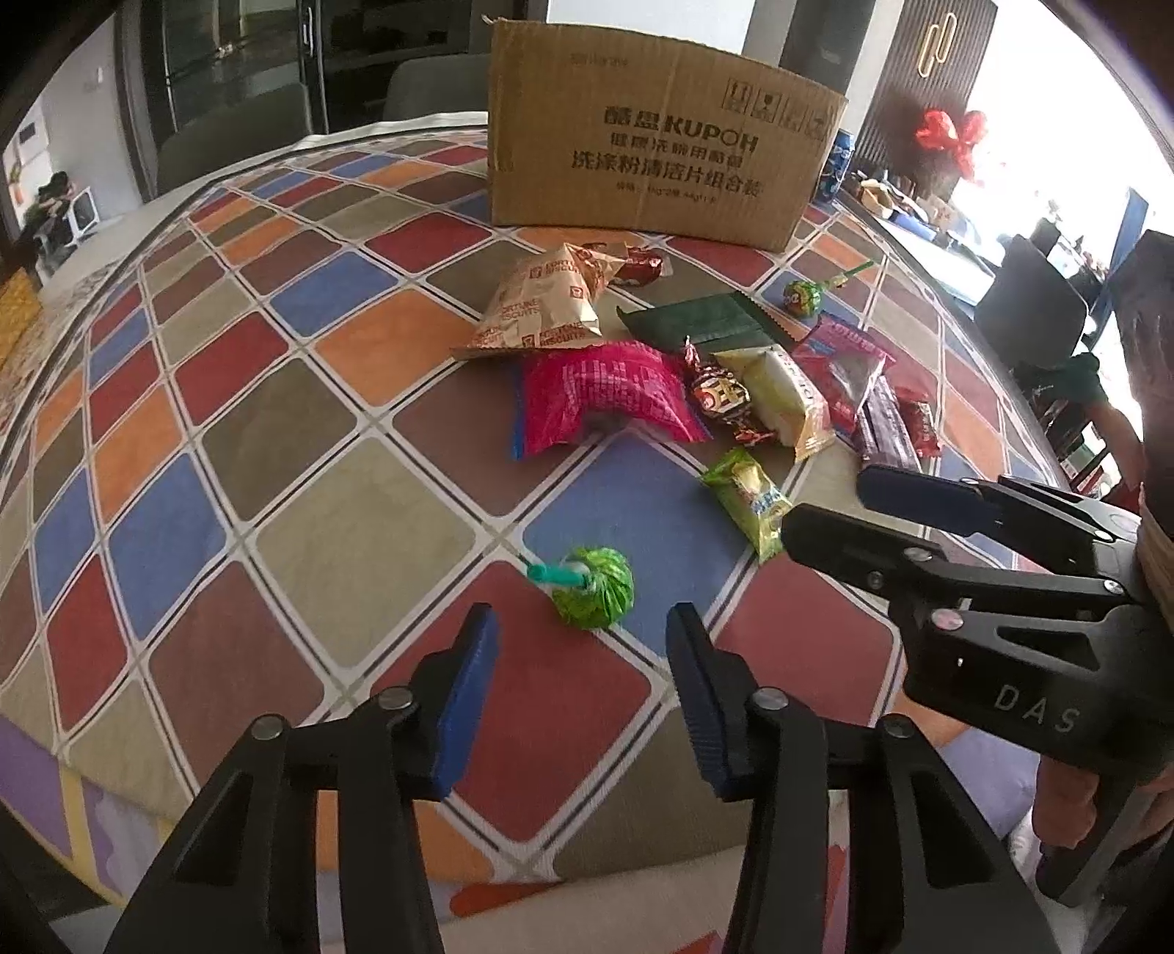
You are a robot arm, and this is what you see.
**If a marble started at the bright diamond-patterned cloth at 308,514 and rolled straight toward the right edge of the photo, would it cross the photo's centre line?**
yes

**Is the part of the bright diamond-patterned cloth at 308,514 lost if only the right half of the frame is kept?**
yes

